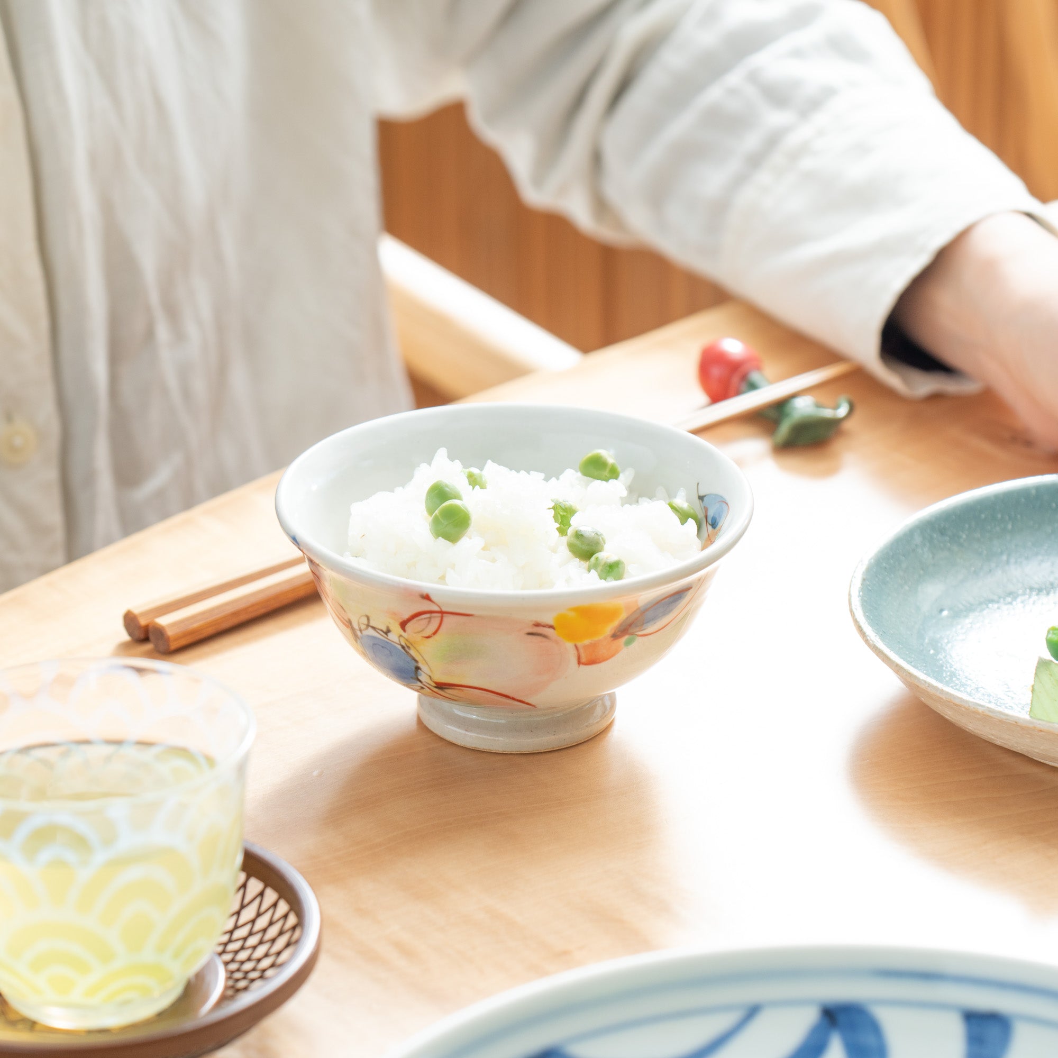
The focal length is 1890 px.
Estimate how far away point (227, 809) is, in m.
0.387
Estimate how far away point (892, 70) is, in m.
0.755
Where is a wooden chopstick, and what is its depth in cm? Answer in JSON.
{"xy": [299, 582], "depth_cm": 55.6}
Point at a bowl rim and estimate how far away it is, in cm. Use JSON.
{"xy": [516, 595], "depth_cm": 44.0}
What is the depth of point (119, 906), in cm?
37.9
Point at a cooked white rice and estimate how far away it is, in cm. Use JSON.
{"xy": [516, 528], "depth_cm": 47.2}
